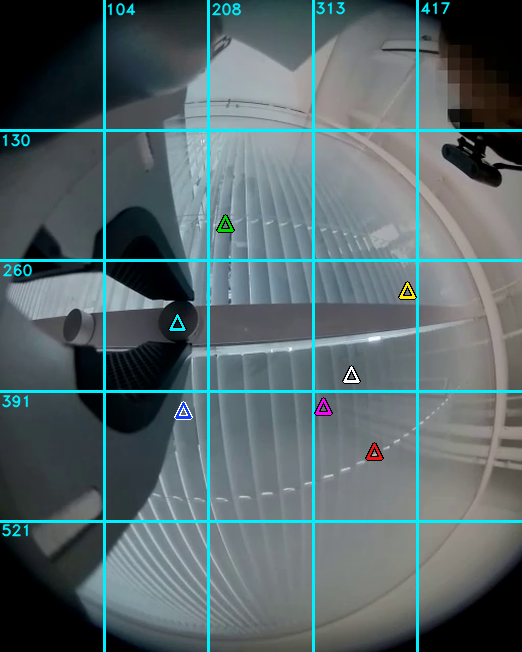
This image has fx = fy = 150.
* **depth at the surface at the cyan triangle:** 0.10 meters
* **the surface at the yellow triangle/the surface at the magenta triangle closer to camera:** the surface at the magenta triangle
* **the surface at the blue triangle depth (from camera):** 0.12 meters
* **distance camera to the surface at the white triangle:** 0.16 meters
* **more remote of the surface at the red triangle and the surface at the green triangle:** the surface at the green triangle
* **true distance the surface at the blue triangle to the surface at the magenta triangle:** 0.14 meters
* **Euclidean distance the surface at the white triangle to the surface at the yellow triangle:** 0.22 meters
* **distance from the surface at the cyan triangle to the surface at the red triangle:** 0.26 meters
